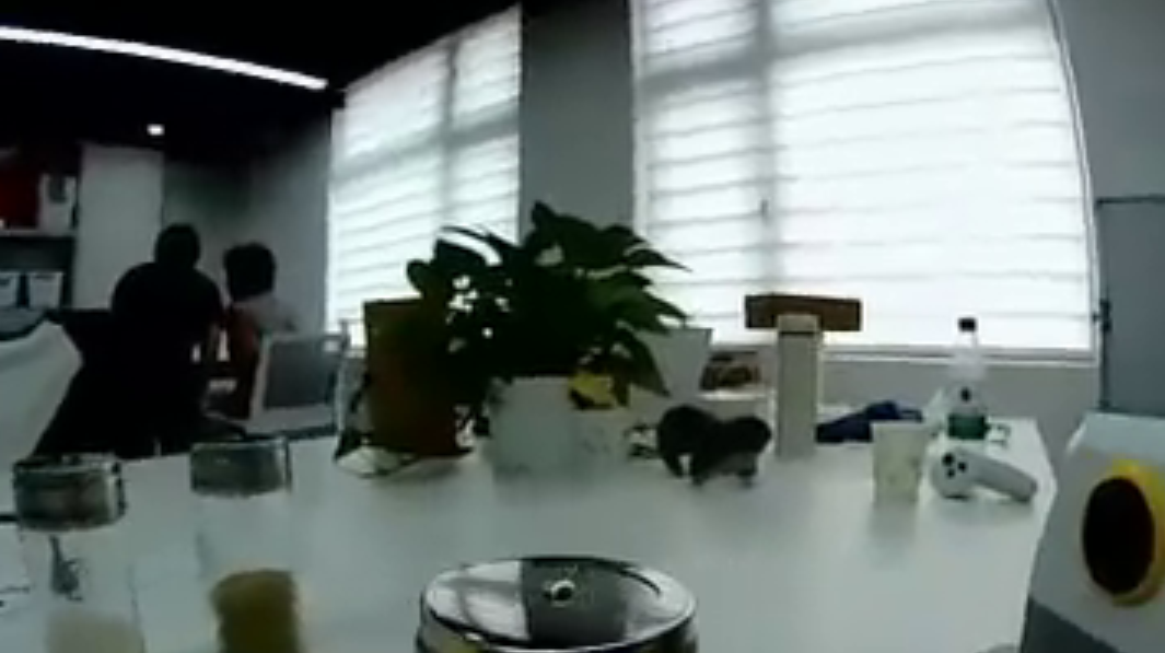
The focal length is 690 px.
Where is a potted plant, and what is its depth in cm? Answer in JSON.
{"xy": [546, 310], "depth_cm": 89.2}
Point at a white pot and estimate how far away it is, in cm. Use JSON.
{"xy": [536, 438], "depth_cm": 90.2}
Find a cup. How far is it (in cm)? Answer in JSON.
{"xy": [894, 441], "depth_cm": 70.5}
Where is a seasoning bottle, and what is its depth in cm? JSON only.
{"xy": [70, 497], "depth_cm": 22.9}
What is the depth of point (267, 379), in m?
2.34
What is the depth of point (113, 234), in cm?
403.5
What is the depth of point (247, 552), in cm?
31.5
